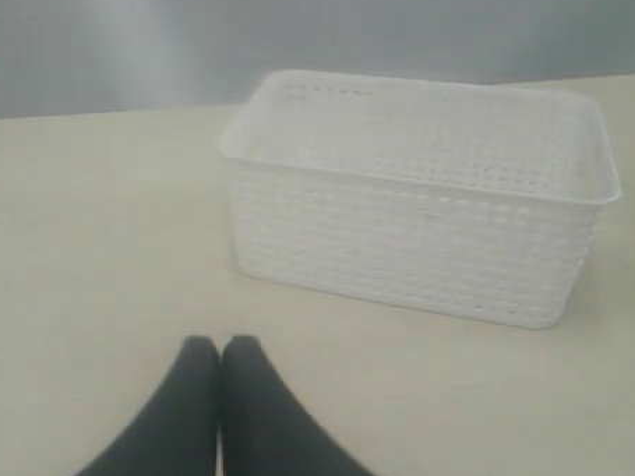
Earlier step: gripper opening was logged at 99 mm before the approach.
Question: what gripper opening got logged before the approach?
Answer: 99 mm

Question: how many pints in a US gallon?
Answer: 8 pints

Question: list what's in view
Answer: A white basket, a pale beige surface it sits on, a greyish background, and the dark gripper fingers at the bottom edge.

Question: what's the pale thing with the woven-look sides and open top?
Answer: It's a white plastic basket.

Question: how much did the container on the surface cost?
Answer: Can't tell its price from a photo.

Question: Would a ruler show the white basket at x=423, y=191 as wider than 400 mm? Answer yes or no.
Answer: no

